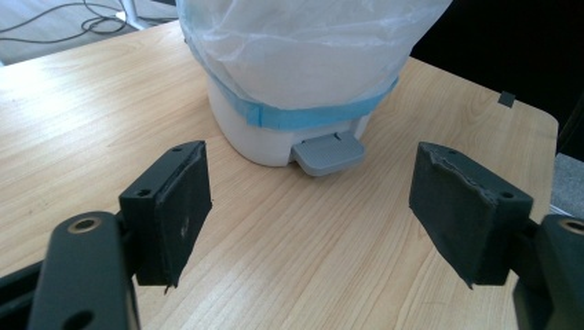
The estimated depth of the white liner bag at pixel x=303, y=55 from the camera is 0.190 m.
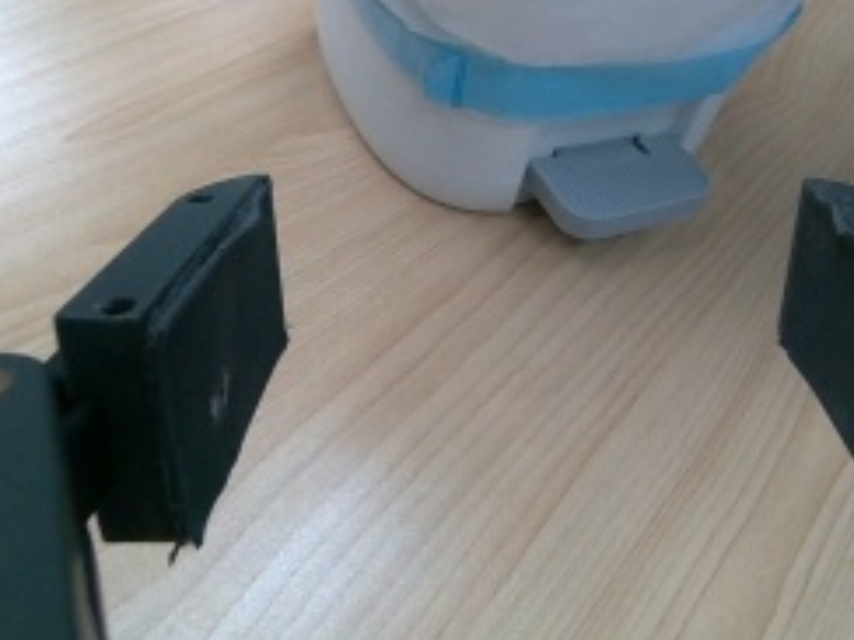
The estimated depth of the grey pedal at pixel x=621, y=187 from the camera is 0.290 m.
